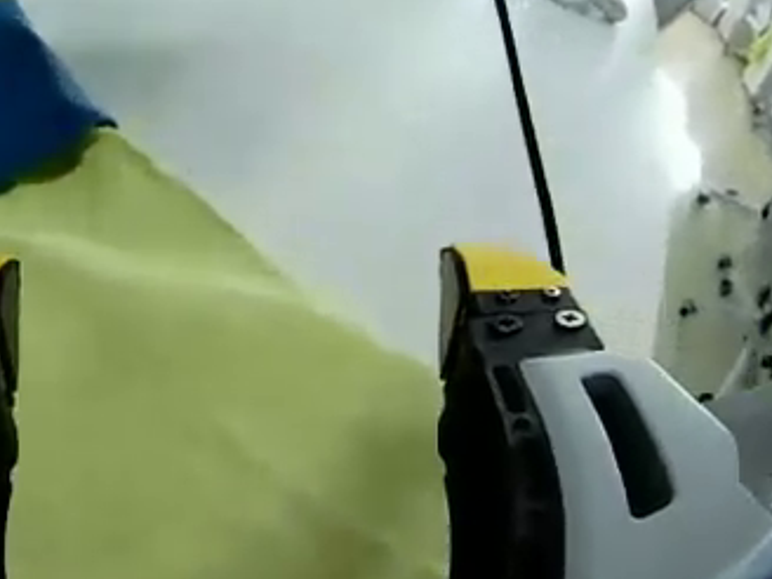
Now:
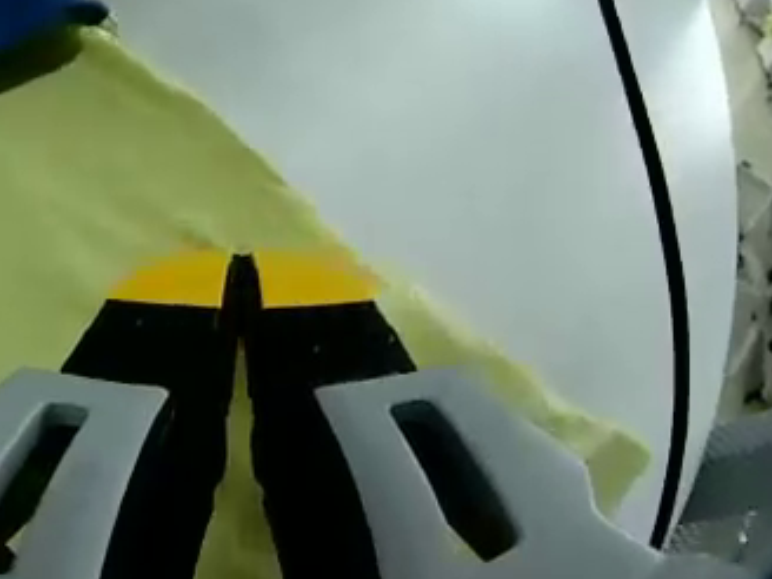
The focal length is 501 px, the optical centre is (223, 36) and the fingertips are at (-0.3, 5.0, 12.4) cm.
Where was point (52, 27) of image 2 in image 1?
[79, 131]
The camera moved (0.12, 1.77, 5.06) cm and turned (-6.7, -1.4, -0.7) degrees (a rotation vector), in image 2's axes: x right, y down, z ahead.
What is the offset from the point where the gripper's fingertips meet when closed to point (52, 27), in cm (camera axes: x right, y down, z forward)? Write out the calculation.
Same point in image 1: (79, 131)
Lens distortion: small
With the camera's turn undone = (79, 131) rotated by (6.7, 1.4, 0.7) degrees = (93, 69)
Disparity in y = 69 - 27 = 42 px
Pixels from centre = 69 - 36 = 33 px
Depth = (focal length * move down - pixels from centre * move ahead) / disparity = (501 * 1.77 - 33 * 5.06) / 42 = (886.77 - 166.98) / 42 = 719.79 / 42 = 17.1 cm
Right of the camera: about -6.1 cm
Down from the camera: about -0.3 cm
Offset = (right, down, depth) - fingertips = (-6.1, -0.3, 17.1) - (-0.3, 5.0, 12.4) = (-5.8, -5.3, 4.7) cm
Between the fingers? no
